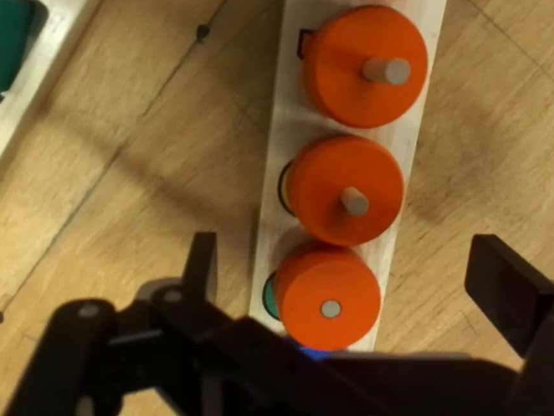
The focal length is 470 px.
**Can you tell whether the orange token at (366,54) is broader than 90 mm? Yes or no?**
no

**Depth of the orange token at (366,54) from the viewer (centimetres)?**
Somewhere near 14.1 cm.

